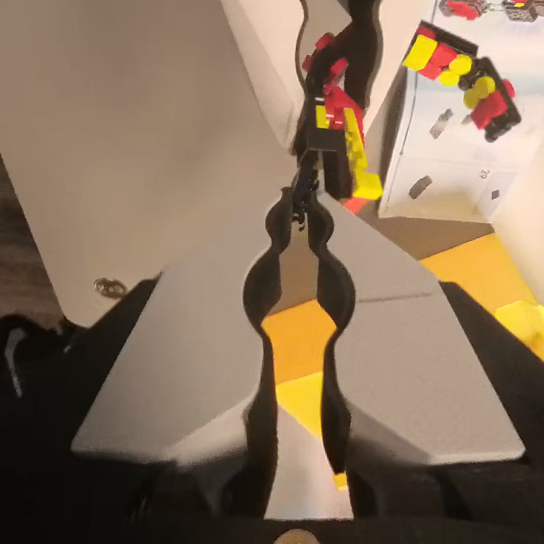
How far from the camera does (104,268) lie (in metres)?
0.49

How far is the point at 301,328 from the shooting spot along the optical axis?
46.3cm

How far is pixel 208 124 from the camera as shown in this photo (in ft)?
1.16

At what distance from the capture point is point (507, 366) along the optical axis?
7.7 cm

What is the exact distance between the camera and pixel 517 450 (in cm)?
6.5

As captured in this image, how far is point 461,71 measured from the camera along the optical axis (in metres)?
0.17

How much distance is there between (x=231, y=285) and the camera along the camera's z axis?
96 mm

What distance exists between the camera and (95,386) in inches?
3.06

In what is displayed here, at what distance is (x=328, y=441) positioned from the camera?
0.08 m
